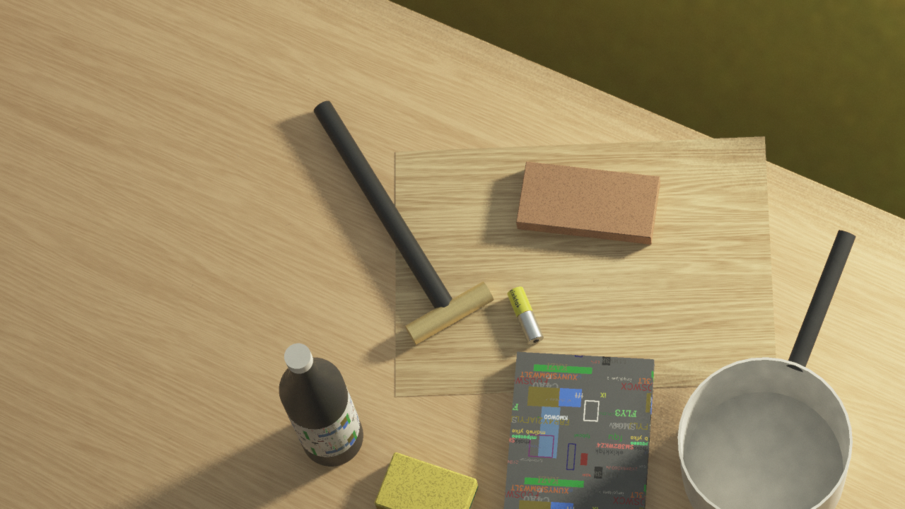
Question: Let me know whether the box near 588,203 exceeds 4 cm in width. Return a boolean.
Answer: True

Question: Depth of the hammer from the viewer? Tell me briefly.
Answer: 346 cm, roughly.

Question: Estimate the actual length of the box near 588,203. Tell me briefly.
Answer: About 17 cm, I think.

Question: What's the z-distance of the pot from the camera? Tell me briefly.
Answer: Around 335 cm.

